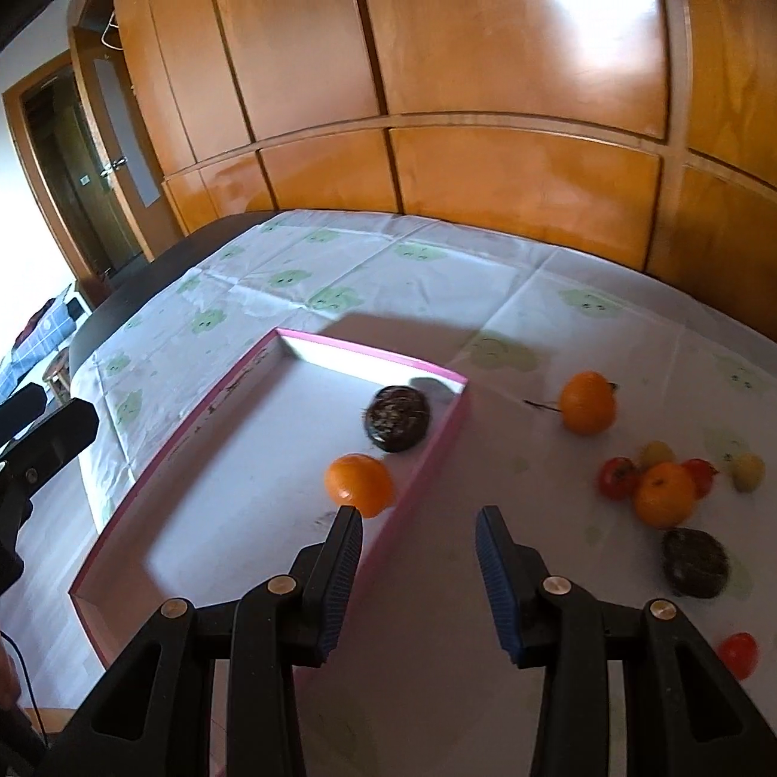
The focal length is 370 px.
### Would denying that the orange @ (357, 479) is to the left of the small round red tomato @ (620, 476) be a mistake?
Yes.

### To push the orange @ (357, 479) closer to the small round red tomato @ (620, 476), which way in the camera image should the gripper shove it, left or right?
Right.

